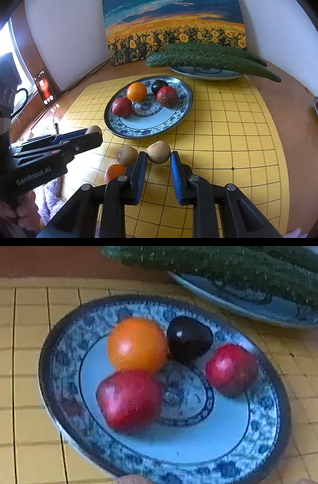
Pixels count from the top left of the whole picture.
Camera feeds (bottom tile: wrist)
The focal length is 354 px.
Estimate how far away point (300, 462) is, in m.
0.200
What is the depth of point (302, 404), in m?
0.233
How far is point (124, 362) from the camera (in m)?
0.184
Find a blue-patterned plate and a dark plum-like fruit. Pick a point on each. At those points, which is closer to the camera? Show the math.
Blue-patterned plate: at (258, 449), depth ~ 18.5 cm
Dark plum-like fruit: at (190, 338), depth ~ 20.8 cm
Depths: 18.5 < 20.8
Closer to the camera: blue-patterned plate
